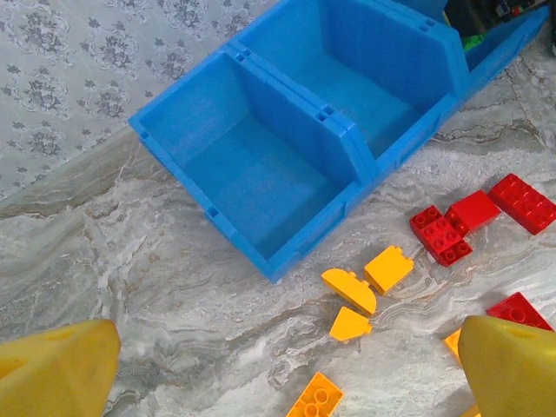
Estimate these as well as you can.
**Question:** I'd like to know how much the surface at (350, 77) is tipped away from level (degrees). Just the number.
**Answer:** 2

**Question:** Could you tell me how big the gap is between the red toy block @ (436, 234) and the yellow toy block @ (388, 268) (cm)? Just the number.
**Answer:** 3

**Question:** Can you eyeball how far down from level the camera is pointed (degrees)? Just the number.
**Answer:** 63

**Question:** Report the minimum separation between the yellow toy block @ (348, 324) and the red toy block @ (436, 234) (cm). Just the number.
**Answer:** 10

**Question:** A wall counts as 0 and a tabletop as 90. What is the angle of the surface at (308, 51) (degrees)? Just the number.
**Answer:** 3

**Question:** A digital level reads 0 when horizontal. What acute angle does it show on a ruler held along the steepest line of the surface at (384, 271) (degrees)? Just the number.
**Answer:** 0

